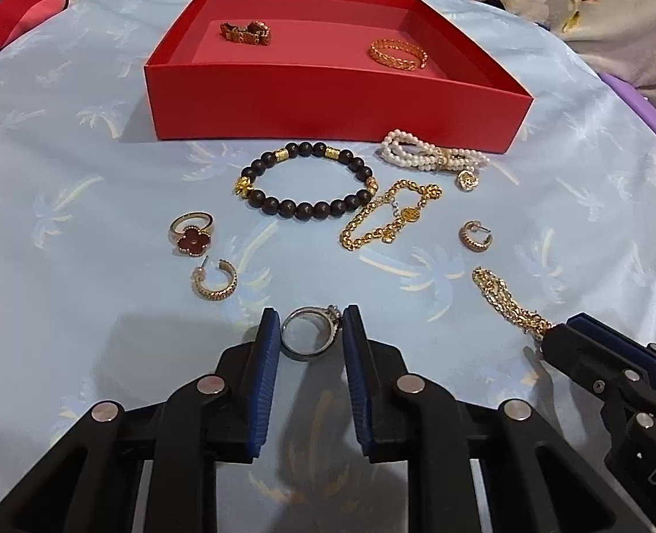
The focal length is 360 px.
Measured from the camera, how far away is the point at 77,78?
0.722ft

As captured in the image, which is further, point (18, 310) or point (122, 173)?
point (122, 173)

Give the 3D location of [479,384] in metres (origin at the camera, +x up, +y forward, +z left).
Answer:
(-0.050, 0.131, -0.062)

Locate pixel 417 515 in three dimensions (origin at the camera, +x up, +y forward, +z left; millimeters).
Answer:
(-45, 51, -16)

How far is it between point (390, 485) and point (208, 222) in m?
0.133

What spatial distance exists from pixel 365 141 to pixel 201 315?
143 millimetres

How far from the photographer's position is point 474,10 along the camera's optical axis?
395 mm

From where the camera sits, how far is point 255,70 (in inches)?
6.25

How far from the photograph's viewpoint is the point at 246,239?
0.155 m

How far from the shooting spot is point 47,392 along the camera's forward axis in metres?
0.099

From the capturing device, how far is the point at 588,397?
13.0cm

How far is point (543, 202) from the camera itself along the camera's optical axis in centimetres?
20.5

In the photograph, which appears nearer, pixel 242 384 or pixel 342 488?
pixel 242 384

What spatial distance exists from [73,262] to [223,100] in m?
0.114

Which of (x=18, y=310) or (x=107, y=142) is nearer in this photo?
(x=18, y=310)

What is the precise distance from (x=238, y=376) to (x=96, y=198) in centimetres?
13.3

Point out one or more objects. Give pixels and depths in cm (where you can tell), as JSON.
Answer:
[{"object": "pearl bracelet", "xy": [431, 153]}, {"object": "red clover ring", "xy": [192, 234]}, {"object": "red tray", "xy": [338, 110], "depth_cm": 18.6}, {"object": "gold chain ring", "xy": [396, 53]}, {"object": "silver ring", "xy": [309, 332]}, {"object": "dark bead bracelet", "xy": [306, 188]}]

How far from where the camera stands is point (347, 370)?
0.103 metres
